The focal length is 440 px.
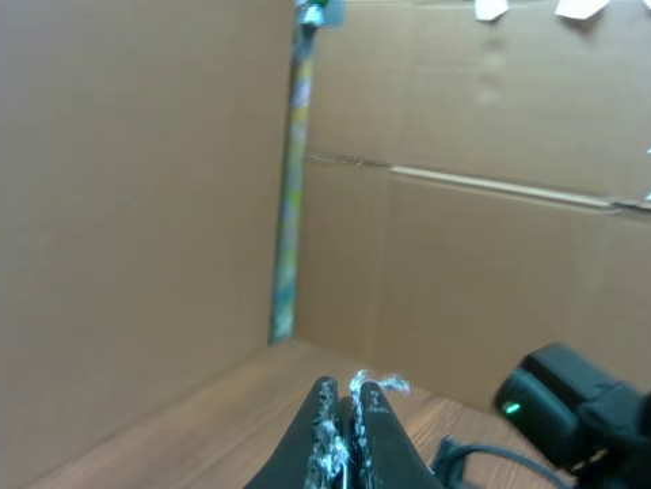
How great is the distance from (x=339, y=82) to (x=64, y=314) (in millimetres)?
621

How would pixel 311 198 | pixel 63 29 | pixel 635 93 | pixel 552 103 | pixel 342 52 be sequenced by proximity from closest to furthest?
pixel 63 29 < pixel 635 93 < pixel 552 103 < pixel 342 52 < pixel 311 198

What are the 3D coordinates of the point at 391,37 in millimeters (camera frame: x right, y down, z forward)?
(122, -382, 804)

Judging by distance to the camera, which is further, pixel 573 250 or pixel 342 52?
pixel 342 52

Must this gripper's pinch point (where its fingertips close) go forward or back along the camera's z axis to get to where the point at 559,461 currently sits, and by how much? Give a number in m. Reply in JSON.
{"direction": "forward", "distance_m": 0.177}

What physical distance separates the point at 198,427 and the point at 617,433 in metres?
0.67

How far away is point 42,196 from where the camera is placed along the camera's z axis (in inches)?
21.90

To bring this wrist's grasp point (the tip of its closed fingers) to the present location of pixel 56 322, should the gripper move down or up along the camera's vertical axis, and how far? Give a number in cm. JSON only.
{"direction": "down", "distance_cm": 7.1}

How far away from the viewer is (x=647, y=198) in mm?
634

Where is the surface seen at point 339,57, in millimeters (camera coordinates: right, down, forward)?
(29, -367, 865)

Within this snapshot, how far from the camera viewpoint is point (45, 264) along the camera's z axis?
581mm

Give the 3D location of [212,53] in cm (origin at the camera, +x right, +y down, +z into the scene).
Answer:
(-17.8, -30.1, 70.6)

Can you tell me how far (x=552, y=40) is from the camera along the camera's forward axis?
664 mm

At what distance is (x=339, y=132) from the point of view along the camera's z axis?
89.8 cm

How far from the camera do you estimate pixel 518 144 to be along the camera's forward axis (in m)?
0.72

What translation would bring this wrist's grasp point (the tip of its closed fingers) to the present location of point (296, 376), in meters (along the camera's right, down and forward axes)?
(-0.065, 0.240, 0.825)

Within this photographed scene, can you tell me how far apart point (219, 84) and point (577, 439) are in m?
0.69

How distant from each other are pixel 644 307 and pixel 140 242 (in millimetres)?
793

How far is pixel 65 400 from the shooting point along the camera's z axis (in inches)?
25.56

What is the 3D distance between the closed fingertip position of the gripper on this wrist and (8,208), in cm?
57.7

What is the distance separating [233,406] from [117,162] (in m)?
0.47

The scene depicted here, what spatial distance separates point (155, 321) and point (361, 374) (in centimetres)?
43.5

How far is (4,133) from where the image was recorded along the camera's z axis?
0.51 metres

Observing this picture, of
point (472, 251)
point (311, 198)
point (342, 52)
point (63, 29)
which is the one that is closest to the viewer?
point (63, 29)

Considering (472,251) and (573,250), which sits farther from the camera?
(472,251)

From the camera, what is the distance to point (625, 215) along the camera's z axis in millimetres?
653

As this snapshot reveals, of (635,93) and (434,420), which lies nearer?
(635,93)
